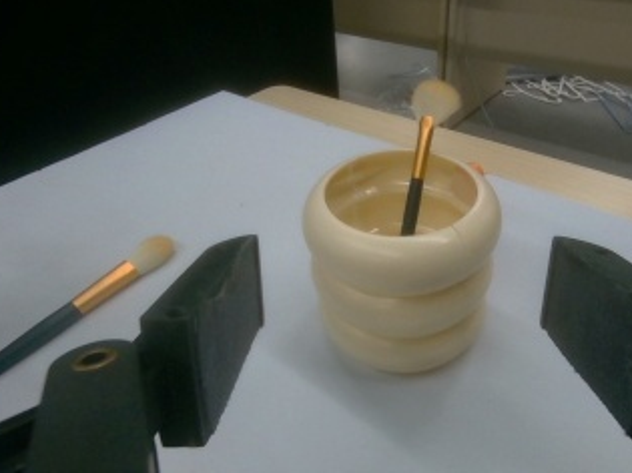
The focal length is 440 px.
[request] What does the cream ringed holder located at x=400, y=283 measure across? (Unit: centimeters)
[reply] About 9.7 centimeters.
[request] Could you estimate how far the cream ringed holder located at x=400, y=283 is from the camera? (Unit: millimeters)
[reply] About 200 millimeters.
